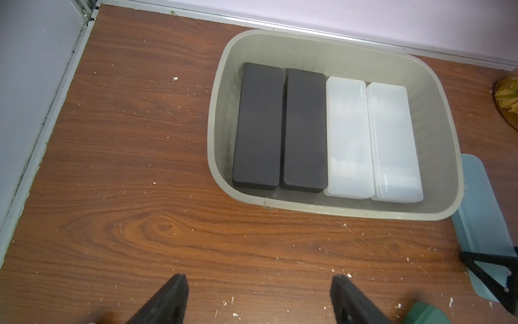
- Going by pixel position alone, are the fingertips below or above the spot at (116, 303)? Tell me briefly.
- The fingertips appear above the spot at (116, 303) in the image.
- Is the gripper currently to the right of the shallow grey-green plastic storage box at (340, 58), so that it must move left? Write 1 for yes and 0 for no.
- 0
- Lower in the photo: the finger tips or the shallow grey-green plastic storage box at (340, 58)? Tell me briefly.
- The finger tips are lower in the photo.
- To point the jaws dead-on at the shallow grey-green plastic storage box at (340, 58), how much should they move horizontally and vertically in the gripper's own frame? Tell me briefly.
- You'd move 0.142 m to the right and 0.108 m up.
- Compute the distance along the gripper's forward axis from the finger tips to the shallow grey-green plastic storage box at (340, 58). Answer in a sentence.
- Along the tool axis, the shallow grey-green plastic storage box at (340, 58) sits beyond the tool tip by 0.298 m.
